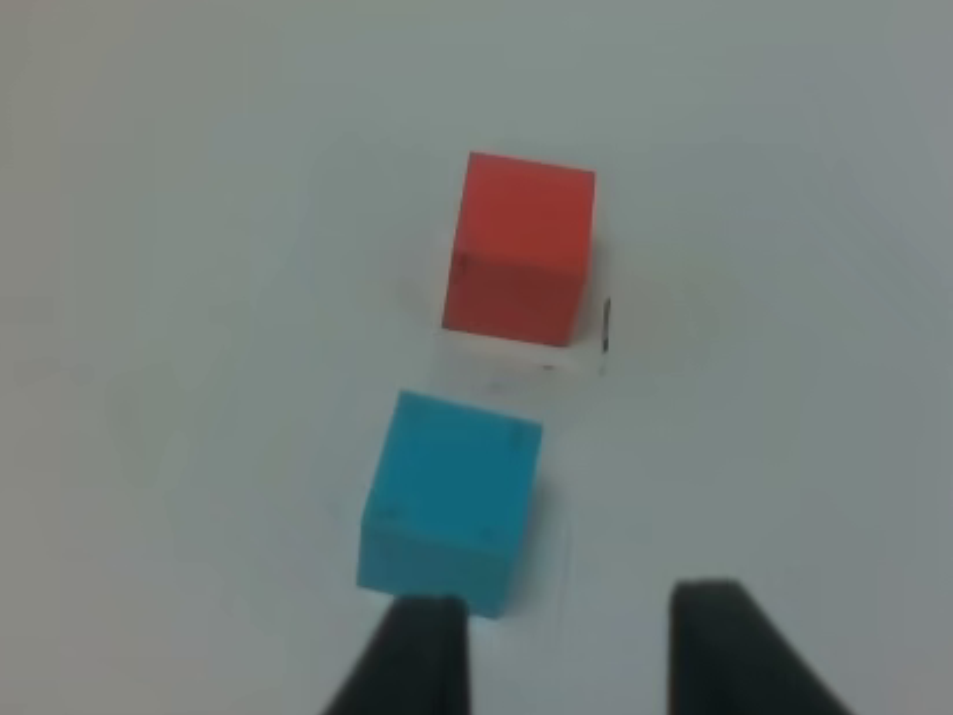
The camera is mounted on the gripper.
The gripper needs to line up with the blue block @ <454, 477>; what side-to-side move does that take? -> left: 0.010 m
From the fingertips, how far forward (along the gripper axis) is the red block @ <521, 244>? -> 0.283 m
Along the line the hand is pointing, how far ahead of the fingertips does the blue block @ <454, 477> lie? -> 0.218 m
